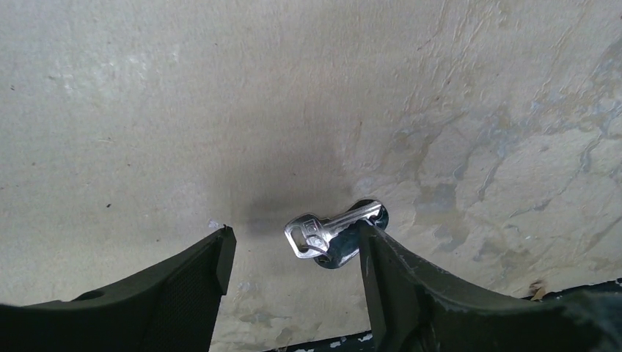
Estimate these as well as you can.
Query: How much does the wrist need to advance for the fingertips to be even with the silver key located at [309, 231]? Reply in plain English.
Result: Along the tool axis, the silver key located at [309, 231] sits beyond the tool tip by 0.012 m.
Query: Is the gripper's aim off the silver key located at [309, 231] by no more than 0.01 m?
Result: no
